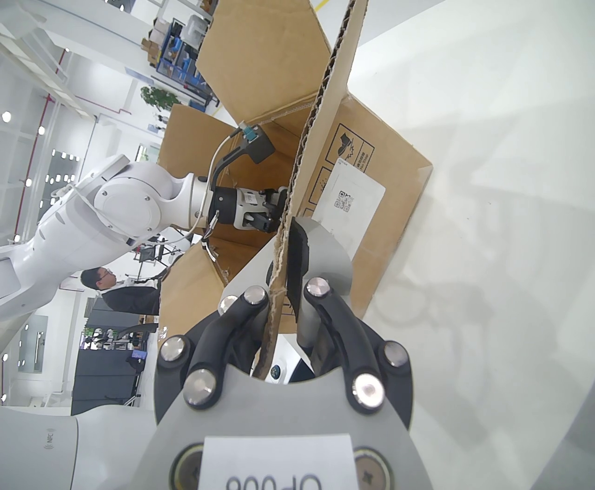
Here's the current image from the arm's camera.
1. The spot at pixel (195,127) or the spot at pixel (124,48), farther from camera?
the spot at pixel (124,48)
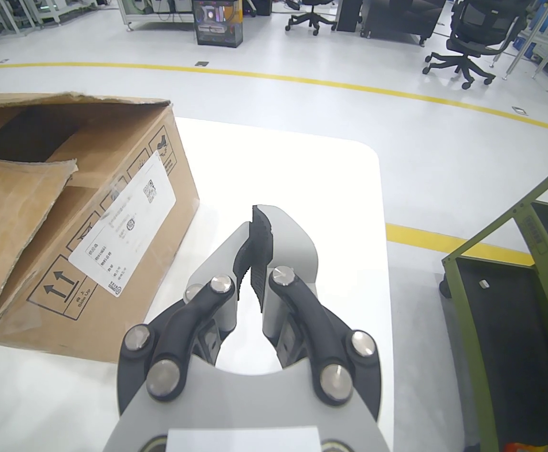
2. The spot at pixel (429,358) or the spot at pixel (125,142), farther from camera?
the spot at pixel (429,358)
